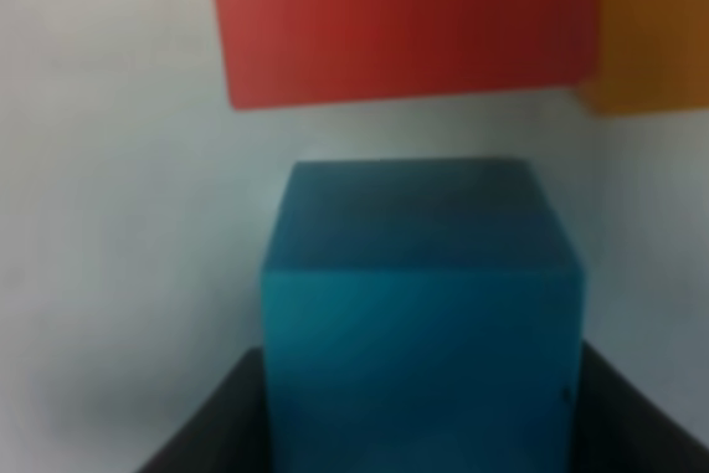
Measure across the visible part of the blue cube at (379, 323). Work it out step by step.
Actual size: about 4.0 cm
Edge pixels: (262, 323), (581, 323)
Size in the image = 581 - 262 = 319 px
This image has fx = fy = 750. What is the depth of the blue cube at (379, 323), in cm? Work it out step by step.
Depth = focal length * actual size / size in the image = 750 * 4.0 / 319 = 9.4 cm
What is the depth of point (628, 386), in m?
0.099
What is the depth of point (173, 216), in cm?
12.3
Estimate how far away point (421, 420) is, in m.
0.097
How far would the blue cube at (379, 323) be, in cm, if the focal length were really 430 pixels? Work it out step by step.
Depth = focal length * actual size / size in the image = 430 * 4.0 / 319 = 5.4 cm
